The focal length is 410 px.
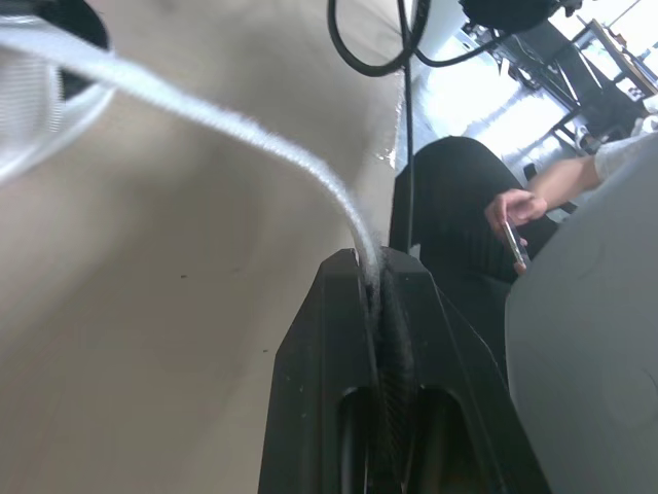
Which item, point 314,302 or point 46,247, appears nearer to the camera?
point 314,302

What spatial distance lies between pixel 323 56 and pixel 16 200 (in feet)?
0.73

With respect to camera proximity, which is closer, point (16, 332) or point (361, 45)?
point (16, 332)

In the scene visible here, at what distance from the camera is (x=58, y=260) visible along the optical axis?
11.8cm

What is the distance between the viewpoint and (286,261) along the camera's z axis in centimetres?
16.2

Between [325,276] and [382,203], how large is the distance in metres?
0.15

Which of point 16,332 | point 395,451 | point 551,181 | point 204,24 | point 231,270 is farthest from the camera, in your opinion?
point 551,181

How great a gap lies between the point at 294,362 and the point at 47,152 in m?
0.12

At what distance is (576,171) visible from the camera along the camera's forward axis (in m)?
0.88

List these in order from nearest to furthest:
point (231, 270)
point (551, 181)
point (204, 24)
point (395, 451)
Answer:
point (395, 451) → point (231, 270) → point (204, 24) → point (551, 181)

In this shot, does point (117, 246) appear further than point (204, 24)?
No

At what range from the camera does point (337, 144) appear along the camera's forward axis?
0.765ft

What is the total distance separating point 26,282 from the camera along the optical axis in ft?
0.36

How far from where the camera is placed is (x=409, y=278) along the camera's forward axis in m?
0.07

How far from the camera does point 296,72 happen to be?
0.26 m

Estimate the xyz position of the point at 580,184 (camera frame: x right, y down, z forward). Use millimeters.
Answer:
(543, -131, 882)

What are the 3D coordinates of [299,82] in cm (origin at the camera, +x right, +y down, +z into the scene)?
(-2.0, -10.0, 25.1)

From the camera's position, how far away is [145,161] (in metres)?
0.16

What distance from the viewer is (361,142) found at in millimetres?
247

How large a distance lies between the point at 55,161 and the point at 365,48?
23.9 centimetres

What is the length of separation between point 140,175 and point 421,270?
119mm

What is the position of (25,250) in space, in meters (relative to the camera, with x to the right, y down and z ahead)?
(-0.088, 0.002, 0.115)

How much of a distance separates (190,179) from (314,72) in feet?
0.47
